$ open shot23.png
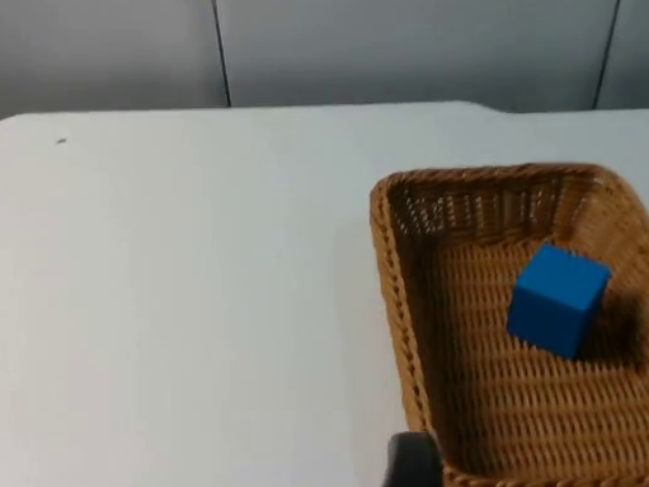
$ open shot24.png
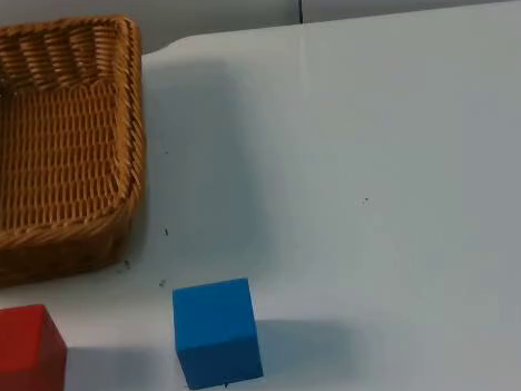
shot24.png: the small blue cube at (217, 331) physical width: 5.0 cm.
